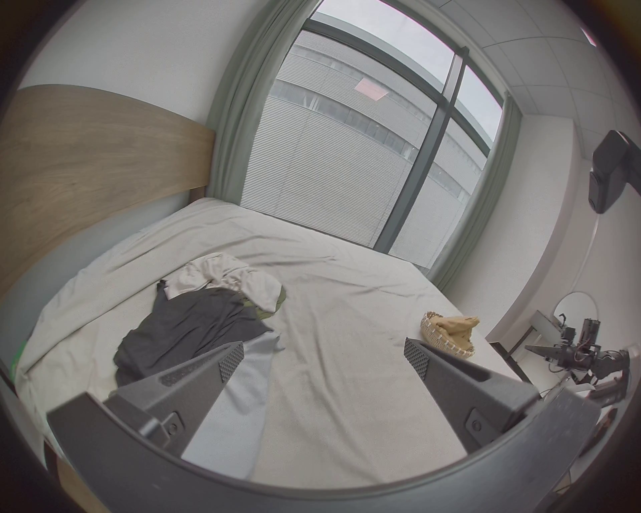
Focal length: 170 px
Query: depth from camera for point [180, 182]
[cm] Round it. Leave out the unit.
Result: 72
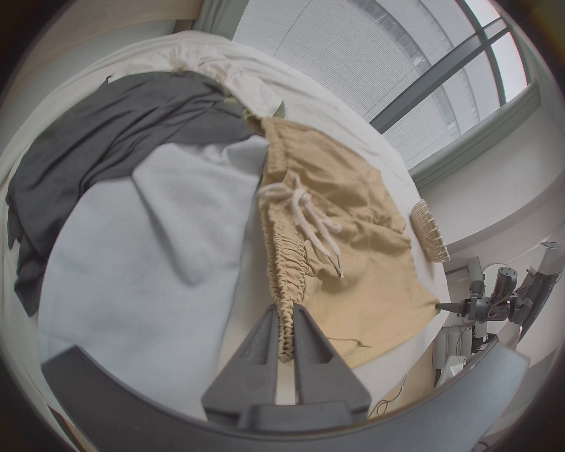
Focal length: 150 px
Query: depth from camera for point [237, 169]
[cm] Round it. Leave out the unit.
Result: 17
